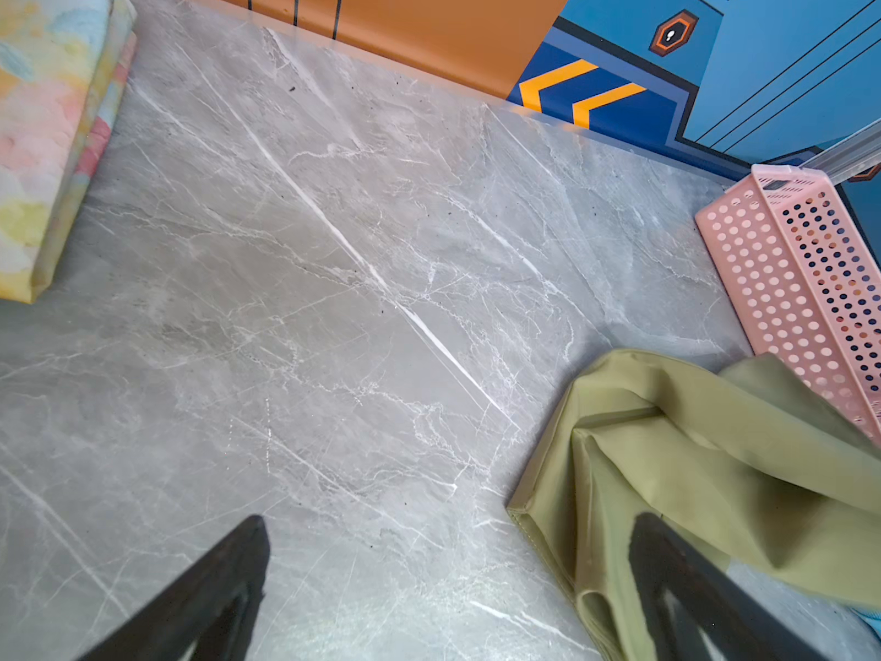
Depth-wise, along the approach, the cloth seen at (732, 453) lies in front of the fingers by 17.2 cm.
The lateral offset of the cloth seen at (732, 453) from the gripper fingertips is 23.6 cm right.
